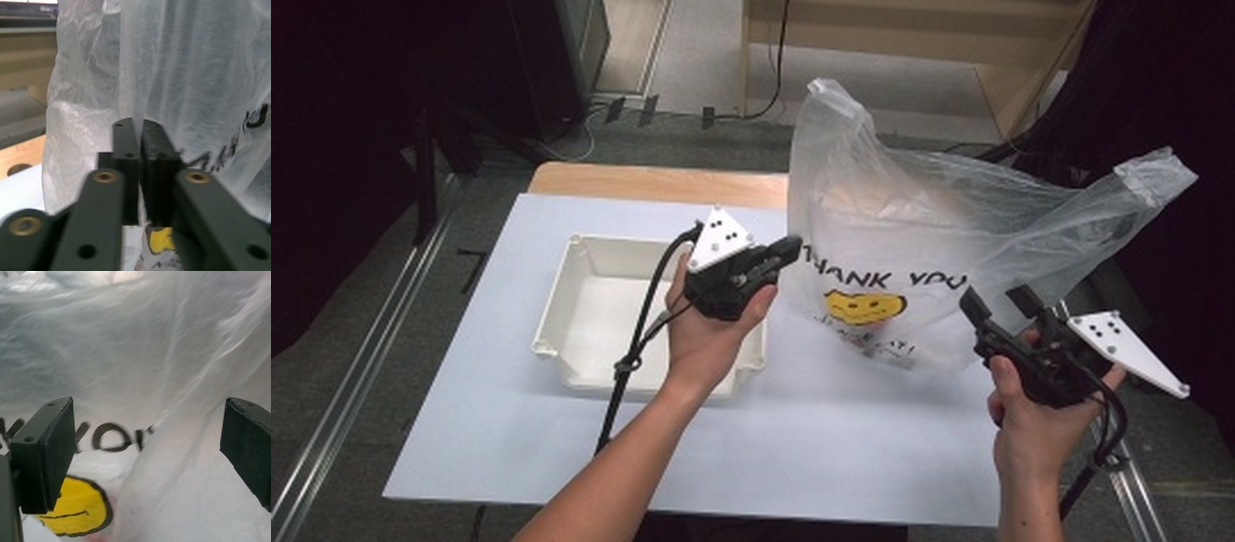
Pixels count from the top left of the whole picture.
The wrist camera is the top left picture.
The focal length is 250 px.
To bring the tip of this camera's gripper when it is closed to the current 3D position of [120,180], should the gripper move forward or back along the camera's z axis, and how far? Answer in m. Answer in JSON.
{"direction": "back", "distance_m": 0.040}

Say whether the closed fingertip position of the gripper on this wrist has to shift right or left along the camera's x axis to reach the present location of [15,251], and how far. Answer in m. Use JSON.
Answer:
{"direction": "left", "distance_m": 0.023}

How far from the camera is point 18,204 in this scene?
0.34 m

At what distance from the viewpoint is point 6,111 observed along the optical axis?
6.252 ft

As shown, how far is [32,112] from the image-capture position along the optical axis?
196.1 cm

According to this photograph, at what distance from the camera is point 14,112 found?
6.279 feet

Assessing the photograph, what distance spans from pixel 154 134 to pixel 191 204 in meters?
0.04

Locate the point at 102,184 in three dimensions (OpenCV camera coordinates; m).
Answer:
(-0.010, 0.014, 0.071)

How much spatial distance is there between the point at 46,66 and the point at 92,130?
1.63 meters

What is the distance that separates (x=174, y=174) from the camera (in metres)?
0.09

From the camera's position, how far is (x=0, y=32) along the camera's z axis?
1.25m

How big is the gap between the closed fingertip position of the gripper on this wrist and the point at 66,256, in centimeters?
7.0

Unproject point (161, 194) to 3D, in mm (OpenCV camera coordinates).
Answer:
(9, 20, 86)

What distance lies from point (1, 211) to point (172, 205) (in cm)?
32.3

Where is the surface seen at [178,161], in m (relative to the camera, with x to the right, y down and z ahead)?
(0.014, 0.009, 0.084)

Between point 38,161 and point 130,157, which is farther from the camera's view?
point 38,161

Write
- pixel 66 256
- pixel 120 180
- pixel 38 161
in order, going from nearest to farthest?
pixel 66 256 → pixel 120 180 → pixel 38 161

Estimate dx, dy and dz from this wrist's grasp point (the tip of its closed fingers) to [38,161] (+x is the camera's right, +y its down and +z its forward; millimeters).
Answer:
(-184, 44, 341)

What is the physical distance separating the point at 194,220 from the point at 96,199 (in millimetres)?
26

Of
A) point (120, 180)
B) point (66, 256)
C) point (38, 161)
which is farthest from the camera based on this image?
point (38, 161)

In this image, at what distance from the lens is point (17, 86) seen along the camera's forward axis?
1520 mm

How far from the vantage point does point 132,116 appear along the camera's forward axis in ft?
0.43

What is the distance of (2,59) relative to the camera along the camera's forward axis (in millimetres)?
1368

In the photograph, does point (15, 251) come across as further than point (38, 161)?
No

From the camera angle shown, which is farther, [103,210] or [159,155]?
[159,155]

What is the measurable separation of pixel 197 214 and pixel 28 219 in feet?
0.14
